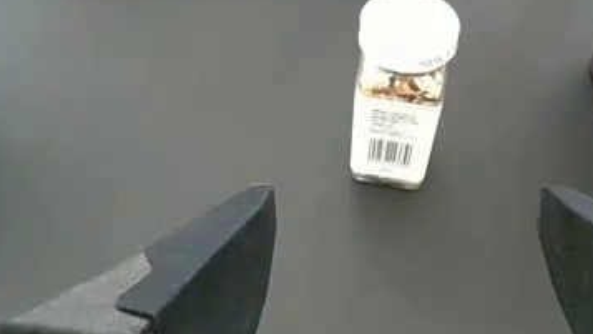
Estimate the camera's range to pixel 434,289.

Approximately 273 mm.

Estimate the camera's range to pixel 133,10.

Approximately 405 mm.

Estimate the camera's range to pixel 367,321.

Approximately 265 mm.

